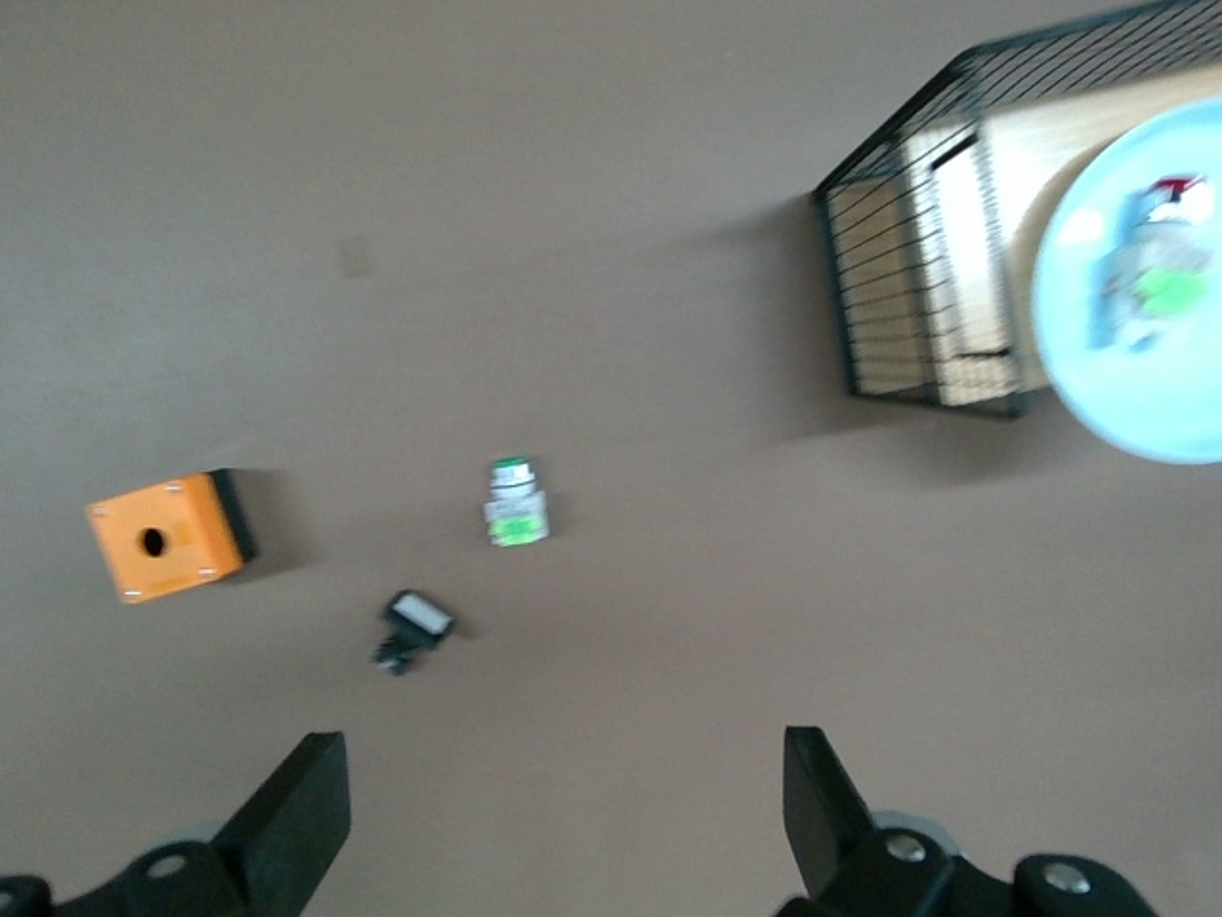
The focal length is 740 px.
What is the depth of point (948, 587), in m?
0.59
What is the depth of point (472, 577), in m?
0.59
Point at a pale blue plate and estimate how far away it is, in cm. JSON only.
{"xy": [1152, 402], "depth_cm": 39.9}
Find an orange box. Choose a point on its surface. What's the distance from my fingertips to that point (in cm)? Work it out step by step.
Where the fingertips would meet: at (570, 746), depth ~ 16.4 cm
Orange box: at (172, 535), depth ~ 52.2 cm
Ahead = object depth - fingertip depth = 52.2 - 16.4 = 35.8 cm
Right of the fingertips ~ -30.5 cm
Down from the fingertips ~ -1.3 cm
Straight-line distance = sqrt(ahead**2 + right**2 + down**2) = sqrt(35.8**2 + (-30.5)**2 + (-1.3)**2) = 47.0 cm
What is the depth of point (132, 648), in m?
0.60
